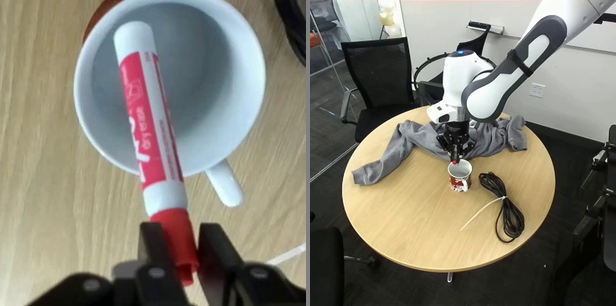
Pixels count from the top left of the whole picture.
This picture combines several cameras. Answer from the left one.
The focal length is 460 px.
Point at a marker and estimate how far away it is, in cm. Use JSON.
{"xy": [153, 126], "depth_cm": 18.7}
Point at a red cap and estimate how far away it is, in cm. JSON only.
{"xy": [172, 225], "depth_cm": 16.9}
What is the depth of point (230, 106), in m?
0.252
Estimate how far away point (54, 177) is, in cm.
35.1
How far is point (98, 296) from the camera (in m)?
0.116
